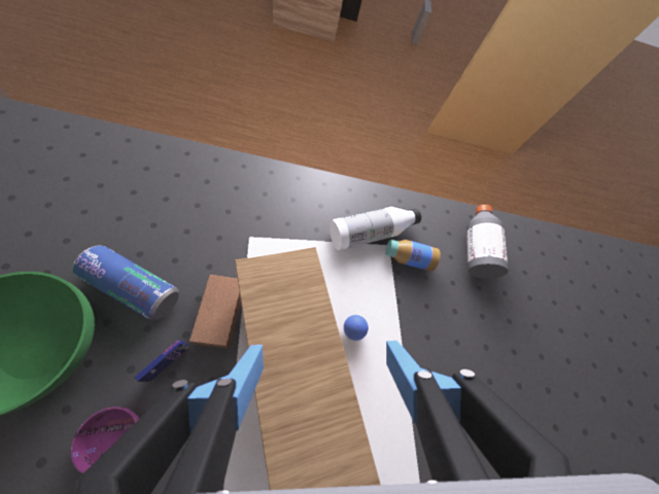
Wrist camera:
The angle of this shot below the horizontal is 63 degrees.
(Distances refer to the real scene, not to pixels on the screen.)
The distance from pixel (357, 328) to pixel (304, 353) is 15.3 cm.
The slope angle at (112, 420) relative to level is 0 degrees.
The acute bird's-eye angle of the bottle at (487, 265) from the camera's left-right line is 78 degrees.
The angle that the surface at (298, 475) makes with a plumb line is 90 degrees.
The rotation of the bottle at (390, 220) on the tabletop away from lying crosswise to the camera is 20 degrees.
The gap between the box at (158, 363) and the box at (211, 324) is 0.8 cm.
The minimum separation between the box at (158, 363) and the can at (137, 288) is 4.8 cm.
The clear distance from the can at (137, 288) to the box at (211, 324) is 3.8 cm.
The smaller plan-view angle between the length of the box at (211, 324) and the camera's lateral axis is 84 degrees.
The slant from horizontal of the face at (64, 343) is 0 degrees.
